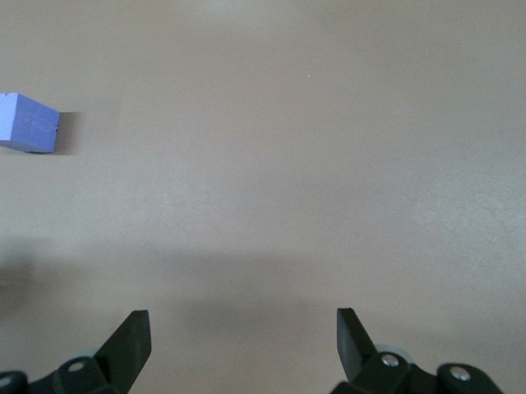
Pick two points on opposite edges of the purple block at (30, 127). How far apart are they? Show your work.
Physical size ≈ 7.0 cm
Endpoints: (30, 98), (30, 152)
Size in the image = 152 - 98 = 54 px
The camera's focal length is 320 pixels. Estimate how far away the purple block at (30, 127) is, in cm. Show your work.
Distance from the camera = focal length · physical size / size in the image = 320 · 7.0 / 54 = 41.5 cm
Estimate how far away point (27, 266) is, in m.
0.420
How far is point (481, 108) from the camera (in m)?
0.296
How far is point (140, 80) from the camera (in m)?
0.406
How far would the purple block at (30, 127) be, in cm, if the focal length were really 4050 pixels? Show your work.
Distance from the camera = focal length · physical size / size in the image = 4050 · 7.0 / 54 = 525.0 cm
